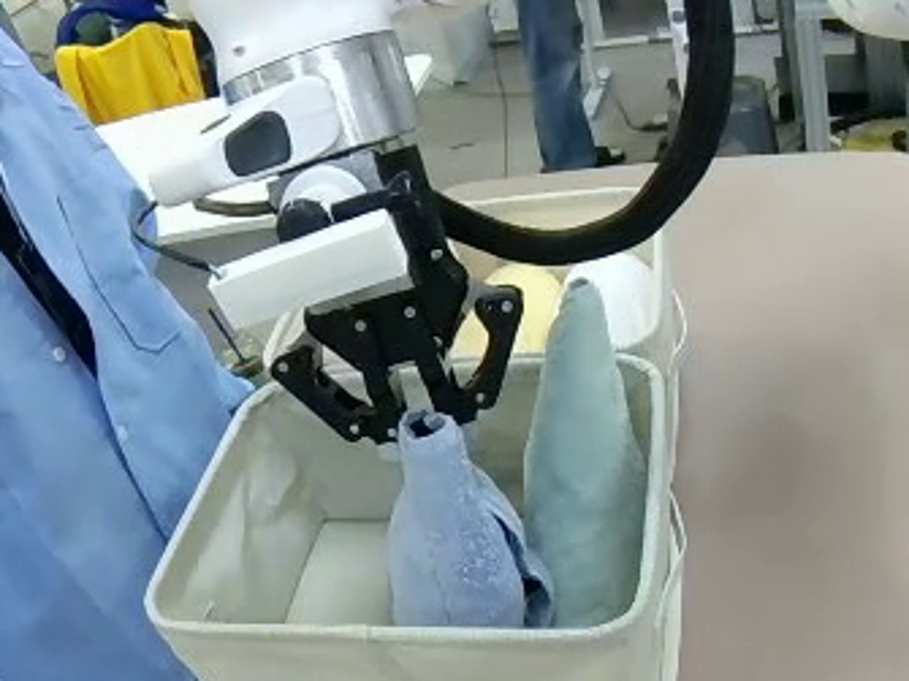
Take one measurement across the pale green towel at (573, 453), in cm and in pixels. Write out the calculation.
Real span ≈ 6.9 cm
Edges: (527, 453), (647, 453)
Apparent span = 647 − 527 = 120 px
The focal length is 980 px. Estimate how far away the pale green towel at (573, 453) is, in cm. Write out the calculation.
Depth = focal length × real span / apparent span = 980 × 6.9 / 120 = 56.4 cm
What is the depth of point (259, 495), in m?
0.673
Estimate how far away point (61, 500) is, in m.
0.702
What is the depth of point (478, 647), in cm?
47.0
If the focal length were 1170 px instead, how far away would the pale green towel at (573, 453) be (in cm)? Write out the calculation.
Depth = focal length × real span / apparent span = 1170 × 6.9 / 120 = 67.3 cm
